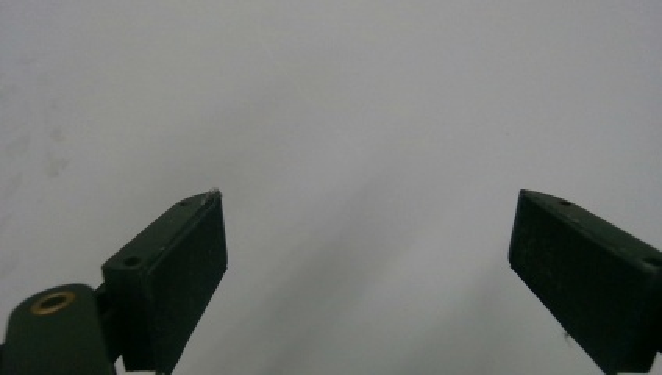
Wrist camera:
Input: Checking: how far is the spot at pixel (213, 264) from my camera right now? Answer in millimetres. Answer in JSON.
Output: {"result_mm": 88}
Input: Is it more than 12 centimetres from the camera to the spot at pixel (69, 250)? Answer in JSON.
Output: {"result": true}
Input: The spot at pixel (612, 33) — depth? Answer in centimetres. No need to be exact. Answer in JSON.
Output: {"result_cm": 22}
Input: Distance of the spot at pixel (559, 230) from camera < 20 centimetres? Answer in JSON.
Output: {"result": true}
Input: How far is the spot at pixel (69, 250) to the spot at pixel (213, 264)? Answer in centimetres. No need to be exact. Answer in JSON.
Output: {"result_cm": 13}
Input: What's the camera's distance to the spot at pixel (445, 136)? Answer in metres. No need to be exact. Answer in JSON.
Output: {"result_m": 0.19}
